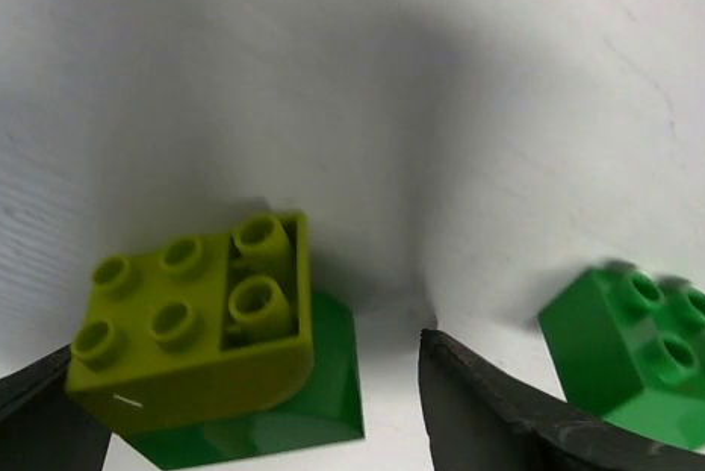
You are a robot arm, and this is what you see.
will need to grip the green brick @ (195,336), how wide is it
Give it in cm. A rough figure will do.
Around 4 centimetres

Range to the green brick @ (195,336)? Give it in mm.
Around 99 millimetres

